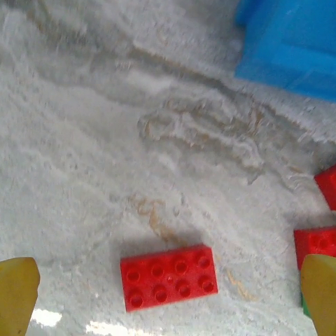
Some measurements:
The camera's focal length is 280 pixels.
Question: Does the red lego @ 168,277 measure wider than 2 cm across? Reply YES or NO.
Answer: YES

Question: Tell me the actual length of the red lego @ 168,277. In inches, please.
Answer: Approximately 2.5 in.

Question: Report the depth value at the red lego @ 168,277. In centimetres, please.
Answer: Somewhere near 18.5 cm.

